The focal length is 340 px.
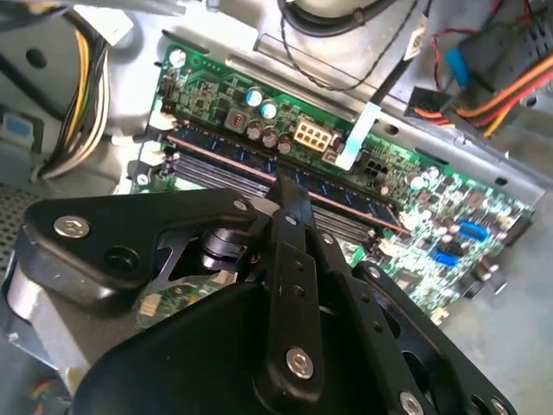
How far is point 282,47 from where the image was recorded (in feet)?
0.599

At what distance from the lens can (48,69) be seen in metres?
0.183

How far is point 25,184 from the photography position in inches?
6.97

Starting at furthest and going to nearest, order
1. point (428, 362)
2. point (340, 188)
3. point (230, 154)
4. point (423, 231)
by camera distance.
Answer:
point (423, 231), point (340, 188), point (230, 154), point (428, 362)

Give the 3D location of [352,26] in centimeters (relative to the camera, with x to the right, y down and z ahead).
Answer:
(3.8, -9.1, 17.0)

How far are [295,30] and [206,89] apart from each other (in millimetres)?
57

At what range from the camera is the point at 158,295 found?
0.244m

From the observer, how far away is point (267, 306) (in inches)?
2.95

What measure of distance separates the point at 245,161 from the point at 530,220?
0.190 meters

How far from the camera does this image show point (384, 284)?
0.110 meters

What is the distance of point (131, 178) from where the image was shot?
21.3cm

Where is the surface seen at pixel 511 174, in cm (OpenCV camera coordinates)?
(15.1, -2.1, 21.7)

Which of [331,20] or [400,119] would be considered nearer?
[331,20]

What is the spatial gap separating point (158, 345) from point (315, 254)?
0.064m

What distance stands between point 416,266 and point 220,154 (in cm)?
16.0

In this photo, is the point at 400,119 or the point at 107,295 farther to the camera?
the point at 400,119

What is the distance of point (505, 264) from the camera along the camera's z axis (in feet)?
0.748

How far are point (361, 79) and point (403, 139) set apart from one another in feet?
0.145

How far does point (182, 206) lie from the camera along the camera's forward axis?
0.095 metres

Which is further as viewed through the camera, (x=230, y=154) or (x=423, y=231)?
(x=423, y=231)

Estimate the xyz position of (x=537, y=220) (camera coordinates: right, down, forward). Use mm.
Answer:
(170, 8, 219)

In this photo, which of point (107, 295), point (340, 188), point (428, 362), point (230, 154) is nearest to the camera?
point (107, 295)

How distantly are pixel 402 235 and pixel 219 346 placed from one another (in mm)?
161
